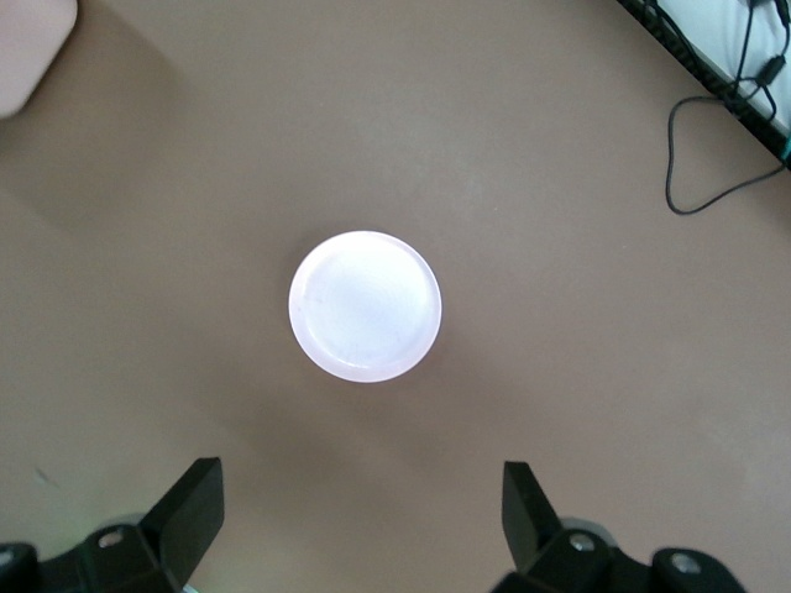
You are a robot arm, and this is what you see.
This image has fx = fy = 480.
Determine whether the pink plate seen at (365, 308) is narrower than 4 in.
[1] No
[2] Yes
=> [1] No
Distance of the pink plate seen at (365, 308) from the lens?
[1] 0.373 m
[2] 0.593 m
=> [2] 0.593 m
